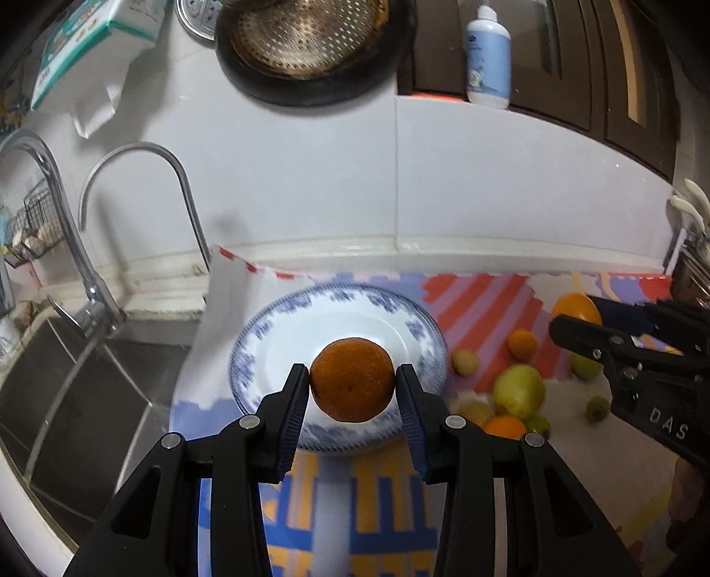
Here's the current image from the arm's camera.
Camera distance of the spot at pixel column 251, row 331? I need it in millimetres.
Around 293 mm
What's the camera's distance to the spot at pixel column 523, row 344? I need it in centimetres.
Around 23.9 cm
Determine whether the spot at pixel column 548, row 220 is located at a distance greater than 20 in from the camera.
Nope
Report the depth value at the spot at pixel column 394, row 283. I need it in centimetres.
Around 35.8 cm
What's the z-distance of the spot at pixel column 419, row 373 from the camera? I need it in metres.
Around 0.239 m
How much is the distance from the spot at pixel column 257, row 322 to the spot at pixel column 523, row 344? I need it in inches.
Around 11.6 in
